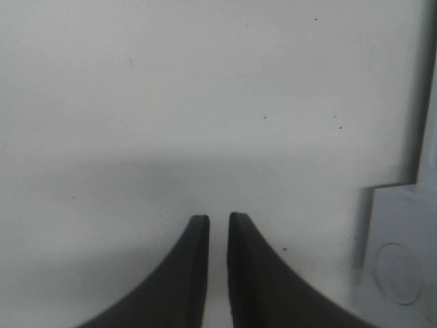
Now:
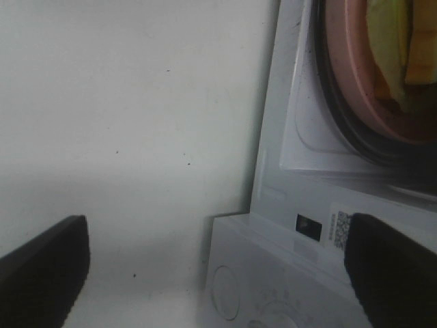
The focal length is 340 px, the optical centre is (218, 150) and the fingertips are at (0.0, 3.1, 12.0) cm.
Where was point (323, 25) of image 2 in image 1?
out of view
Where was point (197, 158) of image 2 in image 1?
[350, 121]
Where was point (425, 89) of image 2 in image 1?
out of view
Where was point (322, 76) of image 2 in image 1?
out of view
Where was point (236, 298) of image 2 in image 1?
[416, 281]
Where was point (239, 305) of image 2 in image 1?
[421, 289]
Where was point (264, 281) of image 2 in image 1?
out of view
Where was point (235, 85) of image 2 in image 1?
[394, 29]
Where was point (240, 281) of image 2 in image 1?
[422, 262]
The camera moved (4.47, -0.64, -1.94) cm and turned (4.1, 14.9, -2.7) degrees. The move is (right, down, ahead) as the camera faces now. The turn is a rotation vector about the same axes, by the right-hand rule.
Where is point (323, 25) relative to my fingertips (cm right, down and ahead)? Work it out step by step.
Same point in image 1: out of view, so can't triangulate
Depth ≈ 26.1 cm
Right of the camera = (x − centre x) × depth ÷ focal length = (323 − 218) × 26.1 ÷ 340 = 8.1 cm
Down from the camera = (y − centre y) × depth ÷ focal length = (25 − 150) × 26.1 ÷ 340 = -9.6 cm
From the fingertips = (right, down, depth) − fingertips = (8.1, -9.6, 26.1) − (0.0, 3.1, 12.0) = (8.1, -12.7, 14.1) cm
Between the fingers? no
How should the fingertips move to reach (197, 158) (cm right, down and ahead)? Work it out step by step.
Same point in image 1: (350, 121)
Lens distortion: small
Without the rotation = (350, 121) rotated by (-4.1, -14.9, 2.7) degrees = (256, 150)
Shift in x = 256 − 197 = 59 px
Pixels from centre = 256 − 218 = 38 px
Depth = (focal length × move right − pixels from centre × move ahead) ÷ shift = (340 × 4.47 − 38 × (-1.94)) ÷ 59 = (1519.8 − (-73.72)) ÷ 59 = 1593.52 ÷ 59 = 27.0 cm
Right of the camera = (x − centre x) × depth ÷ focal length = (197 − 218) × 27.0 ÷ 340 = -1.7 cm
Down from the camera = (y − centre y) × depth ÷ focal length = (158 − 150) × 27.0 ÷ 340 = 0.6 cm
From the fingertips = (right, down, depth) − fingertips = (-1.7, 0.6, 27.0) − (0.0, 3.1, 12.0) = (-1.7, -2.5, 15.0) cm
Between the fingers? no
